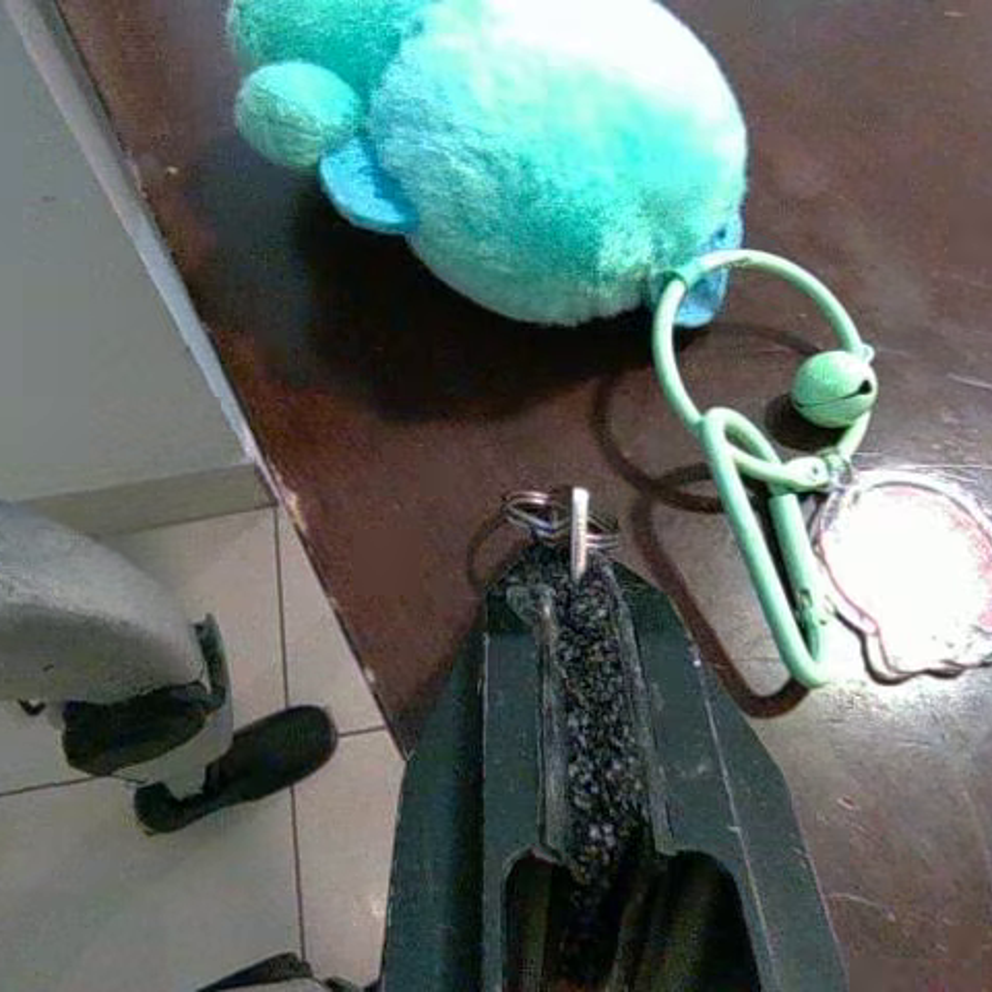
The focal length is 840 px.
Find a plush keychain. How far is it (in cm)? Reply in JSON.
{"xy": [507, 156], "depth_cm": 12.7}
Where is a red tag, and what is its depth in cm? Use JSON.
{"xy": [918, 573], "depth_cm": 13.9}
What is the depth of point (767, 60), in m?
0.197
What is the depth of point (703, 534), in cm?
14.1
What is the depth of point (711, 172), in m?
0.137
